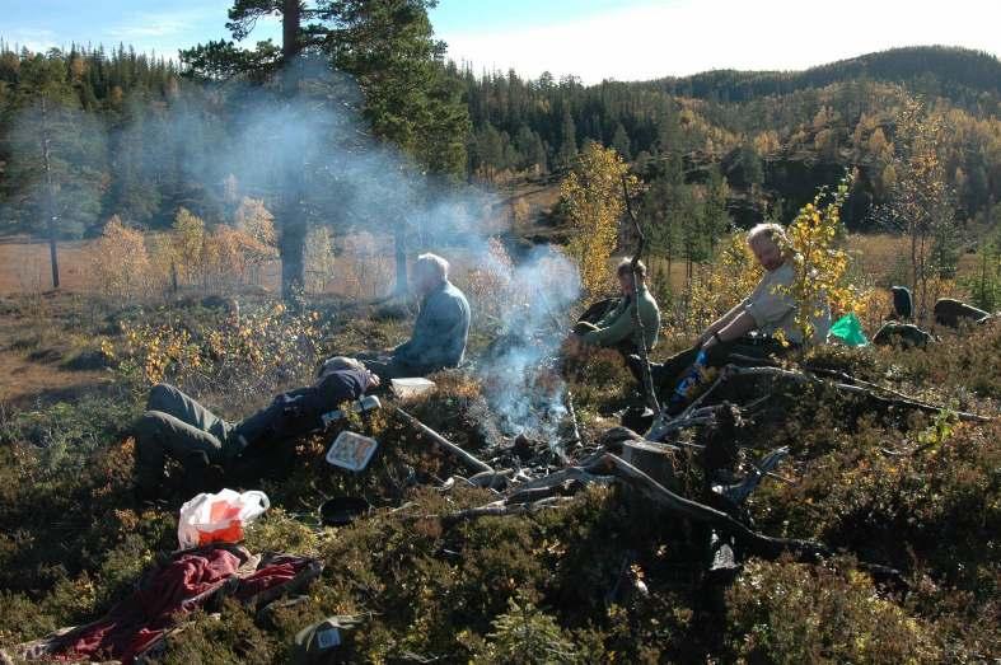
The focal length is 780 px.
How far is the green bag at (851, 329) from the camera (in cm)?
672.9
